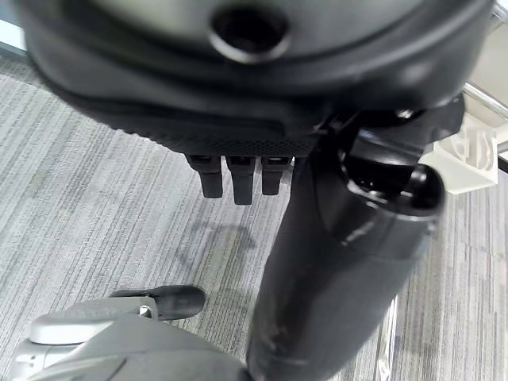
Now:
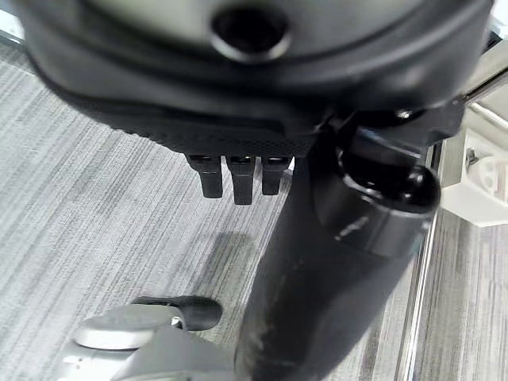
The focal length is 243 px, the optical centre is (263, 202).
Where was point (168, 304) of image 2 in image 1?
[147, 295]
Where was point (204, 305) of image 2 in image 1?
[187, 293]
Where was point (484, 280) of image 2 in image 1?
[460, 245]
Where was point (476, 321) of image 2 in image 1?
[454, 284]
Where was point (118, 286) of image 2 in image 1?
[92, 282]
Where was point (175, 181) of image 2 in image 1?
[144, 169]
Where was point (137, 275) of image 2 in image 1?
[112, 269]
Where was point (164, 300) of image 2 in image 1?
[143, 292]
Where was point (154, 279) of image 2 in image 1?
[130, 271]
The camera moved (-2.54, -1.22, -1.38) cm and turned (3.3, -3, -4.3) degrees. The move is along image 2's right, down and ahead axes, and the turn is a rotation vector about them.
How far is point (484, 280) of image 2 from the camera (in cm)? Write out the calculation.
Match in image 1: (460, 245)
Lens distortion: small
Without the rotation = (460, 245) rotated by (-3.3, 3, 4.3) degrees = (480, 278)
Disparity in x = 480 - 484 = -4 px, too small to triangulate
Depth by eye: about 76.0 cm
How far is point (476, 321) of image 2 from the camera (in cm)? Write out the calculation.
Match in image 1: (454, 284)
Lens distortion: small
Without the rotation = (454, 284) rotated by (-3.3, 3, 4.3) degrees = (473, 320)
Disparity in x = 473 - 476 = -3 px, too small to triangulate
Depth by eye: about 71.9 cm
